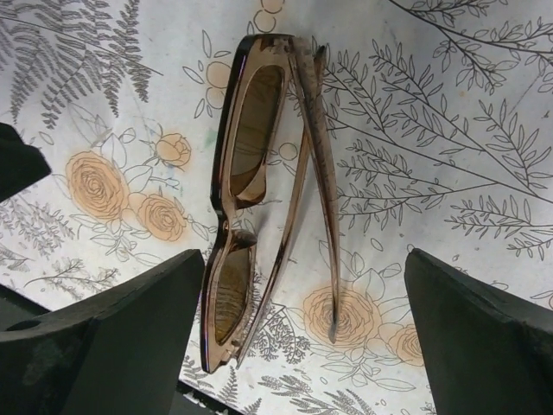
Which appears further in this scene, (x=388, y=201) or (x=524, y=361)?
(x=388, y=201)

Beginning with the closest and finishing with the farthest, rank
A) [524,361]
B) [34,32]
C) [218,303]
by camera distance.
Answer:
[524,361] → [218,303] → [34,32]

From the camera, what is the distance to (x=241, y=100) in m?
0.122

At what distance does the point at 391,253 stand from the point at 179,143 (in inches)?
4.38

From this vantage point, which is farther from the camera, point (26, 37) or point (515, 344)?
point (26, 37)

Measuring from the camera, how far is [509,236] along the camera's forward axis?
144mm

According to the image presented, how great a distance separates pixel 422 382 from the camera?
0.611 ft

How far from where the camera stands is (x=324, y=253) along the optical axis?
177mm

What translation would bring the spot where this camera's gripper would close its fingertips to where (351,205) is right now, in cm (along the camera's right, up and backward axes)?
(2.3, 2.1, -1.4)

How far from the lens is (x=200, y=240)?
0.199 meters

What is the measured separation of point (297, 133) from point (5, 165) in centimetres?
11.0

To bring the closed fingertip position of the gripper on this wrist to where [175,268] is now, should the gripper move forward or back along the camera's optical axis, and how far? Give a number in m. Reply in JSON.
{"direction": "back", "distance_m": 0.024}

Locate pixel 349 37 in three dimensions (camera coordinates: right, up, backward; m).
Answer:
(0.027, 0.063, -0.138)

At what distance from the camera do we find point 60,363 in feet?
0.222

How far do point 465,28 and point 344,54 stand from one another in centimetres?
4.3

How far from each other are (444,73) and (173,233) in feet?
0.493

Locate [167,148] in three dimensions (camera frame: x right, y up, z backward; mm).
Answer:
(-52, 28, -184)

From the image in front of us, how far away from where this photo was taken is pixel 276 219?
0.585 feet

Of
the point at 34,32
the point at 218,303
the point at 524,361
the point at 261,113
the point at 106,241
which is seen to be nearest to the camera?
the point at 524,361

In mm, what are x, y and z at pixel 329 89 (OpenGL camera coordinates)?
(21, 47, -148)

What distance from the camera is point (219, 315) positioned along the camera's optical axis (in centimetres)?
16.3

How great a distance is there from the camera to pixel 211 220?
191 millimetres

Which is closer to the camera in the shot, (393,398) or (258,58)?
(258,58)

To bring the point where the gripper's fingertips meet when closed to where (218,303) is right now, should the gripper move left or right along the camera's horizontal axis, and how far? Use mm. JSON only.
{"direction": "left", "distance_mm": 35}

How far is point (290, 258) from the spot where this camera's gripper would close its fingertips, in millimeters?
36

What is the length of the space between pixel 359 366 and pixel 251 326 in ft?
0.204

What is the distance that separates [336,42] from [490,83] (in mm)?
58
